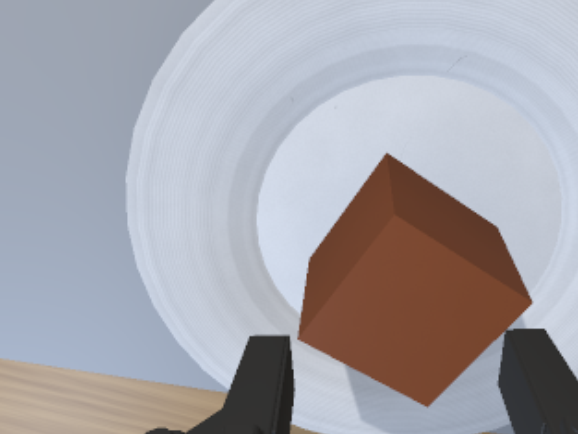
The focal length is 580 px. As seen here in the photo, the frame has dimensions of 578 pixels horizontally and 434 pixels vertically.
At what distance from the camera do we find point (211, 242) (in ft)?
0.686

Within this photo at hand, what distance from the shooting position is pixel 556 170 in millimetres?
190

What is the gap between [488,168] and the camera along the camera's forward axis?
0.193m

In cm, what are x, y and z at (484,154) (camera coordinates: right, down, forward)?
(6.6, -2.1, 19.1)

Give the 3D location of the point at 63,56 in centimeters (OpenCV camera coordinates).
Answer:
(-6.9, -4.9, 19.8)

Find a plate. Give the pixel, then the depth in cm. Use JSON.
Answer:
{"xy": [449, 98], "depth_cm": 18.5}

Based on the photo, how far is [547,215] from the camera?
197 mm

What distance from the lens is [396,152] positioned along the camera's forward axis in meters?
0.194

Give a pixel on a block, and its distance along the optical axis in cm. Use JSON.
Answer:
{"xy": [409, 285], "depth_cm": 15.8}

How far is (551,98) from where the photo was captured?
6.96 inches

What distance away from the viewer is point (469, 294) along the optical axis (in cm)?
15.8

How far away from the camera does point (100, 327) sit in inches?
9.58
